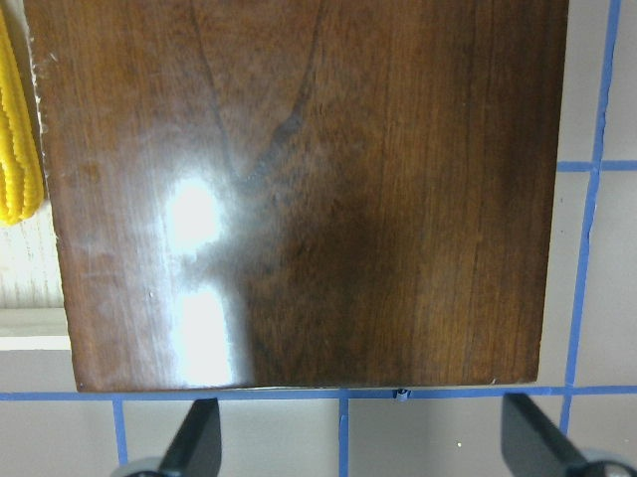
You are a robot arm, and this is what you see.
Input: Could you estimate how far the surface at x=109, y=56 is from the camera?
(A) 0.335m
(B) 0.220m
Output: B
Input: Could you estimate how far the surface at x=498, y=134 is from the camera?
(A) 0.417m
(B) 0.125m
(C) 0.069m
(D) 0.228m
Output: D
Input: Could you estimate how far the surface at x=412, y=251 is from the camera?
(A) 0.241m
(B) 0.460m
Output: A
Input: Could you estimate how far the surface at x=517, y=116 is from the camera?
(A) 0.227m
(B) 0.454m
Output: A
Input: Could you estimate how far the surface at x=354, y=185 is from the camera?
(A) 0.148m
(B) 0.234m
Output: B
